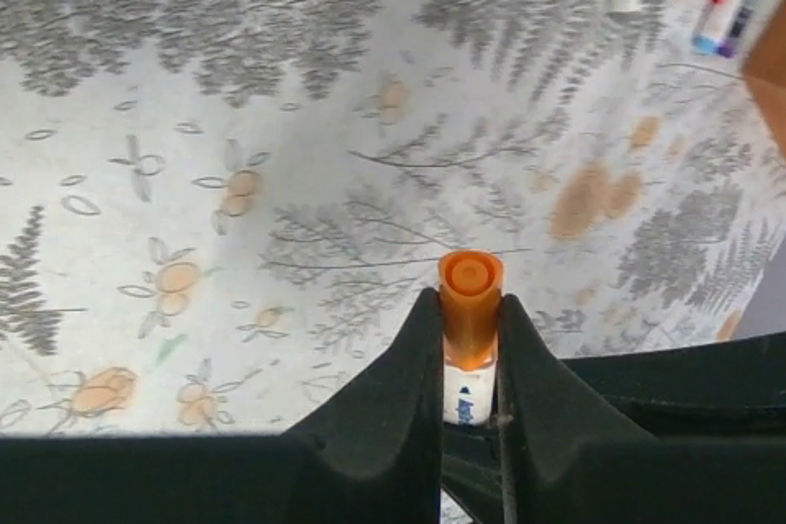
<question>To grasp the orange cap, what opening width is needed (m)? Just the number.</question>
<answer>0.011</answer>
